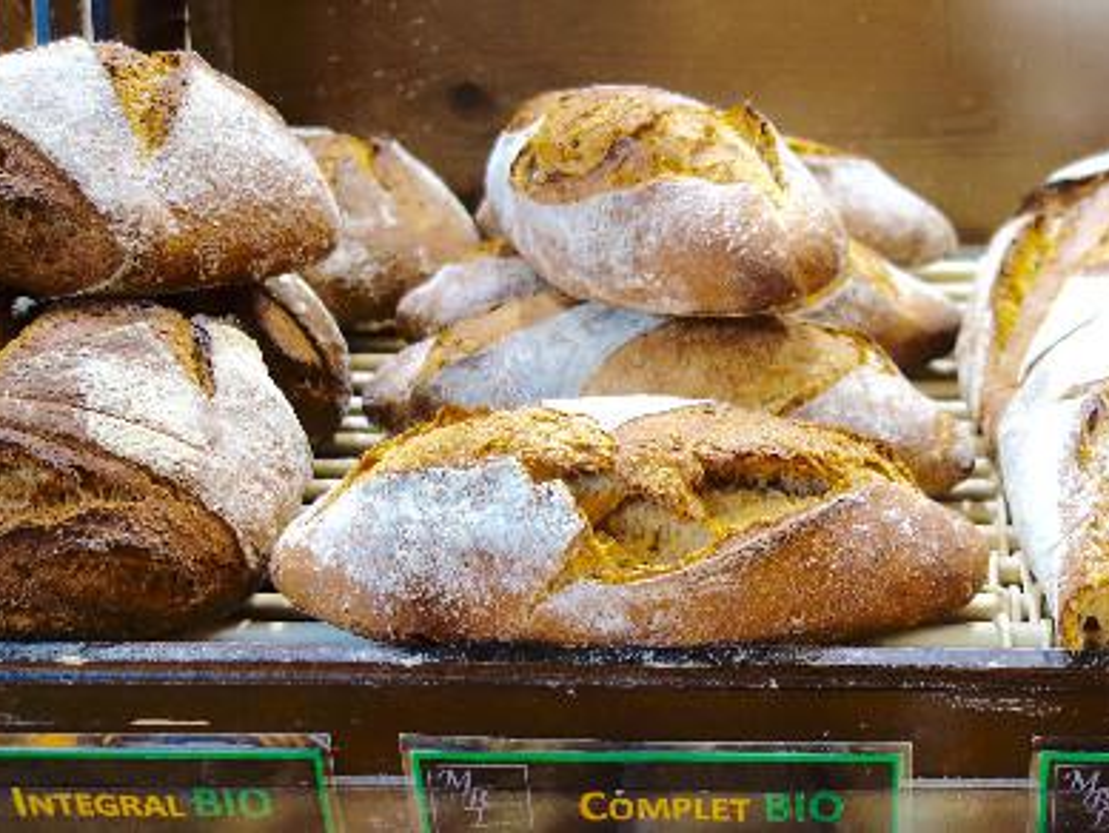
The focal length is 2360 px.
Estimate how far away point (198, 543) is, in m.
0.920
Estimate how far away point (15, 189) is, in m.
0.983
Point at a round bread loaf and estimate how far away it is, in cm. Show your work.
Pixel: (625, 534)
Opposite edges: (289, 529), (979, 534)
Apparent span = √((979 - 289)² + (534 - 529)²) = 690 px
Actual span ≈ 26.6 cm
Distance from the camera = focal length × actual span / apparent span = 2360 × 26.6 / 690 = 91.0 cm
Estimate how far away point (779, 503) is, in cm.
93.9
